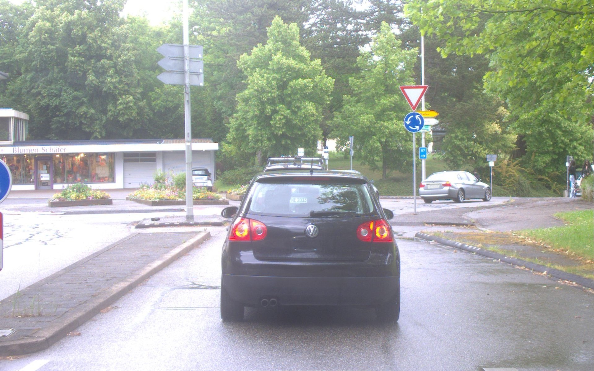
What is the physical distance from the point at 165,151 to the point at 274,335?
6545 cm

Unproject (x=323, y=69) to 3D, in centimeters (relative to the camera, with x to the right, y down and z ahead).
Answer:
(174, -693, 6567)

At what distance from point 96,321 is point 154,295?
237cm

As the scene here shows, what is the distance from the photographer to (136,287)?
1265cm

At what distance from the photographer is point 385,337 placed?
9.60 metres

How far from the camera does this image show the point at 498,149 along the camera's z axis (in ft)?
240

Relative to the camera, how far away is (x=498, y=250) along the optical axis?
18.5 metres

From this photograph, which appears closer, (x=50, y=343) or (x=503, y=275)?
(x=50, y=343)

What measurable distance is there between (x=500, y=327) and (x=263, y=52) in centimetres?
5691

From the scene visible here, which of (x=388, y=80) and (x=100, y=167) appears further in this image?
(x=100, y=167)

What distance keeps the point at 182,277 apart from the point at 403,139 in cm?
5442

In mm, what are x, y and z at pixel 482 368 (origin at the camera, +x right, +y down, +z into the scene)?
(1437, 1426, 8149)

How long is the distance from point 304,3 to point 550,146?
20573mm

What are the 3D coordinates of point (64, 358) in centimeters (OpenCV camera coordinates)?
(-183, 139, 842)

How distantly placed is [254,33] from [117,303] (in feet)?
202

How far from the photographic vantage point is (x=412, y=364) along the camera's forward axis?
8.37m

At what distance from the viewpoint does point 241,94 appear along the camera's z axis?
77.2 meters

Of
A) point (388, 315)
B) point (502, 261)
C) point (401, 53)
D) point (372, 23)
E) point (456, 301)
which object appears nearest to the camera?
point (388, 315)

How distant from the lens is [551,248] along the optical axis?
18.9 m

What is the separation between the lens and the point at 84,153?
79.5 m

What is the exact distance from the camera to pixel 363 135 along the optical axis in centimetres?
6939

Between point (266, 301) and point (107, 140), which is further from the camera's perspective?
point (107, 140)

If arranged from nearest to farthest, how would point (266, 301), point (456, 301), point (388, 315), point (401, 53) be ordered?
1. point (266, 301)
2. point (388, 315)
3. point (456, 301)
4. point (401, 53)
